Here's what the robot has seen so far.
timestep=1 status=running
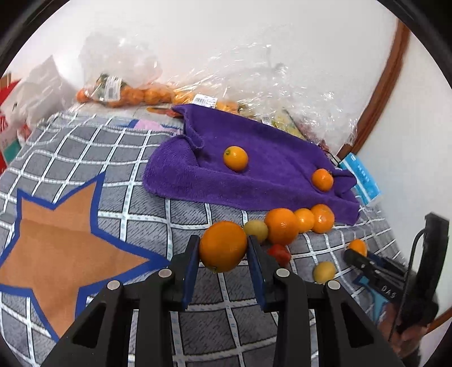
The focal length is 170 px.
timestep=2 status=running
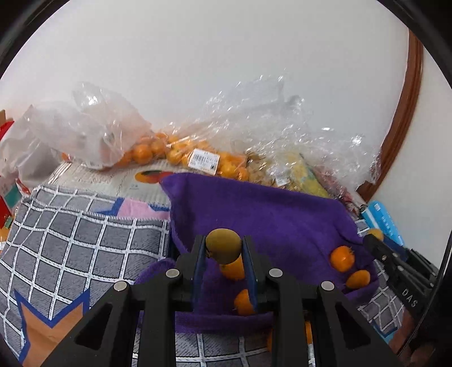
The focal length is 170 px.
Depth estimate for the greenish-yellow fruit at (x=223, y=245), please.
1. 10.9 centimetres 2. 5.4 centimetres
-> 1
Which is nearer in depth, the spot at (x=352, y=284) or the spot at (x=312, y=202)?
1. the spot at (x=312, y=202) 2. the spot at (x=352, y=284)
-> 2
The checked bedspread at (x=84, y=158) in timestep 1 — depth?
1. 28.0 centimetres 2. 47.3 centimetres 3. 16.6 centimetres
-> 3
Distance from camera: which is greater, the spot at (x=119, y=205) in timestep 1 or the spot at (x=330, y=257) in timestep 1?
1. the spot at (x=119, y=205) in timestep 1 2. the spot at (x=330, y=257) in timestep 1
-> 2
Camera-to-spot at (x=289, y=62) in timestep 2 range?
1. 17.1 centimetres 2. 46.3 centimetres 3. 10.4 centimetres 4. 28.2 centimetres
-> 4
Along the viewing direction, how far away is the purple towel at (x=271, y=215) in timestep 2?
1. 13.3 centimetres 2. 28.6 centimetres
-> 2
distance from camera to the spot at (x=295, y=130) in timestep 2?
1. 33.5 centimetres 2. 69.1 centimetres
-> 1
